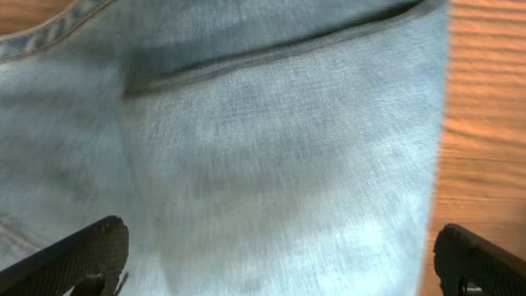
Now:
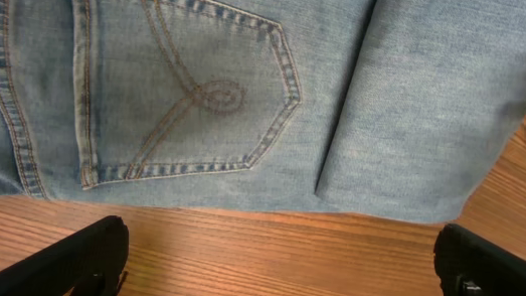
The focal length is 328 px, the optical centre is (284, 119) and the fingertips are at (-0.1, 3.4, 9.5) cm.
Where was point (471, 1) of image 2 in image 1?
[250, 104]
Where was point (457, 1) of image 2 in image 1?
[229, 112]
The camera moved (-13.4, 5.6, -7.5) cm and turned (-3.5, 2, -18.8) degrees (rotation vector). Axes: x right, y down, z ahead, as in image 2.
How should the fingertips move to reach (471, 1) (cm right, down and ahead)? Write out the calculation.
In image 1: (250, 104)
Lens distortion: small
With the camera's turn undone = (250, 104) rotated by (3.5, -2, 18.8) degrees = (248, 72)
Disparity in x = 248 − 471 = -223 px
Pixels from centre = 248 − 284 = -36 px
Depth = (focal length × move right − pixels from centre × move ahead) ÷ disparity = (328 × (-13.4) − (-36) × (-7.5)) ÷ (-223) = (-4395.2 − 270) ÷ (-223) = -4665.2 ÷ (-223) = 20.9 cm
Right of the camera ≈ 12.1 cm
Down from the camera ≈ -7.6 cm
From the fingertips = (right, down, depth) − fingertips = (12.1, -7.6, 20.9) − (-0.1, 3.4, 9.5) = (12.2, -11.0, 11.4) cm
Between the fingers? no
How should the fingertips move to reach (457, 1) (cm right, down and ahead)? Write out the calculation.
In image 1: (229, 112)
Lens distortion: small
With the camera's turn undone = (229, 112) rotated by (3.5, -2, 18.8) degrees = (226, 73)
Disparity in x = 226 − 457 = -231 px
Pixels from centre = 226 − 284 = -58 px
Depth = (focal length × move right − pixels from centre × move ahead) ÷ disparity = (328 × (-13.4) − (-58) × (-7.5)) ÷ (-231) = (-4395.2 − 435) ÷ (-231) = -4830.2 ÷ (-231) = 20.9 cm
Right of the camera ≈ 11.1 cm
Down from the camera ≈ -7.7 cm
From the fingertips = (right, down, depth) − fingertips = (11.1, -7.7, 20.9) − (-0.1, 3.4, 9.5) = (11.2, -11.1, 11.4) cm
Between the fingers? no
